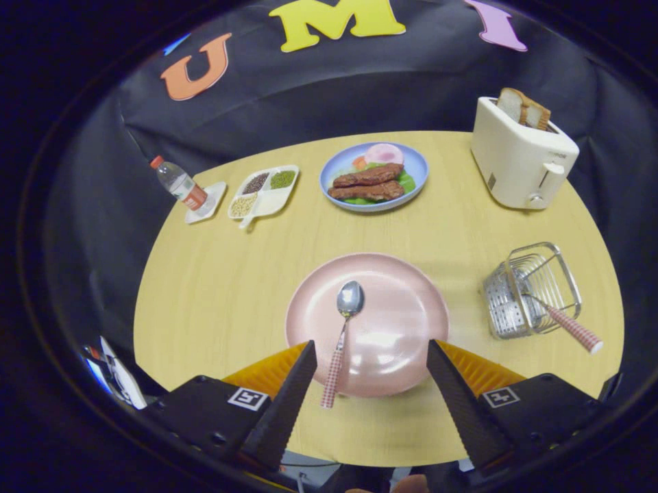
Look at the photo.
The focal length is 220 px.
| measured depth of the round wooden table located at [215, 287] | 368 mm |
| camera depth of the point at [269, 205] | 426 mm |
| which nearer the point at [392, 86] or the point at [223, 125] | the point at [392, 86] |
